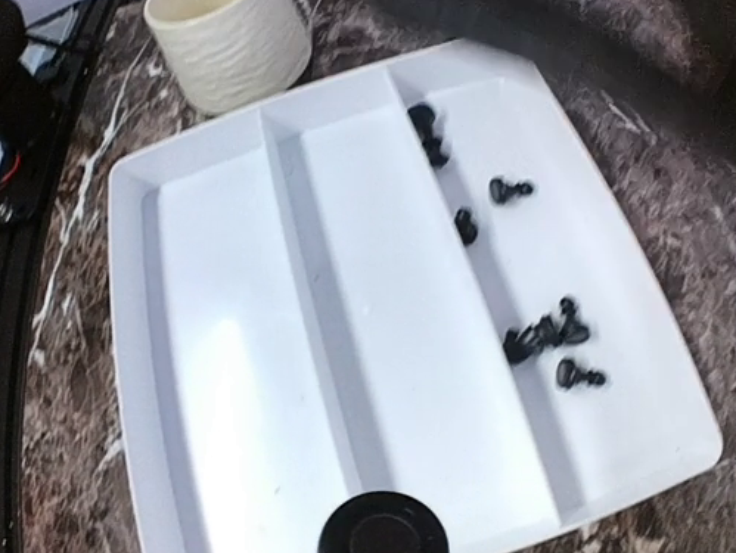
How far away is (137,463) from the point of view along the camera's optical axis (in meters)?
0.22

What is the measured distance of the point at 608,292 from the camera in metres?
0.24

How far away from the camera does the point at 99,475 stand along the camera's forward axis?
249 mm

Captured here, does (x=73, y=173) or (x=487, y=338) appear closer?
(x=487, y=338)

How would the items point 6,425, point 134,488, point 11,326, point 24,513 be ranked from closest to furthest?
1. point 134,488
2. point 24,513
3. point 6,425
4. point 11,326

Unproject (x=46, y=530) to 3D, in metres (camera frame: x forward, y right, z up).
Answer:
(0.240, -0.199, -0.153)

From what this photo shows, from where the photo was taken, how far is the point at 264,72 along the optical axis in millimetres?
308

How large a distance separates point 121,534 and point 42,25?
0.56m

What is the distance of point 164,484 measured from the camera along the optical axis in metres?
0.23

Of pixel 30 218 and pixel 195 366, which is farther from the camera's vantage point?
pixel 30 218

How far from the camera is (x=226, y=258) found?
286mm

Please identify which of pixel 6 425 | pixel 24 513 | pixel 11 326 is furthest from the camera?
pixel 11 326

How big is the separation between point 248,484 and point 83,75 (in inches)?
15.37

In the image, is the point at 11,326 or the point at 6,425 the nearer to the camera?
the point at 6,425

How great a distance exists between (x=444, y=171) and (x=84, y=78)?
34.7 centimetres

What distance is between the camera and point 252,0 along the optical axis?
0.873 feet

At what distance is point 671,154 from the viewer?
270 mm

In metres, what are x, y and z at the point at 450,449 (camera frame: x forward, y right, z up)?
(0.226, 0.039, -0.081)

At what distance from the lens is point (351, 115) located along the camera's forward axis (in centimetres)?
30.9

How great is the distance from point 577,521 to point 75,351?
29.6 centimetres

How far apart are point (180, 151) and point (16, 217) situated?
16.2 cm

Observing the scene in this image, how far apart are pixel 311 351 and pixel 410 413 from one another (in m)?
0.06

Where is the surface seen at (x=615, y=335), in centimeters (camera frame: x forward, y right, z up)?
(23.2, 12.4, -2.9)
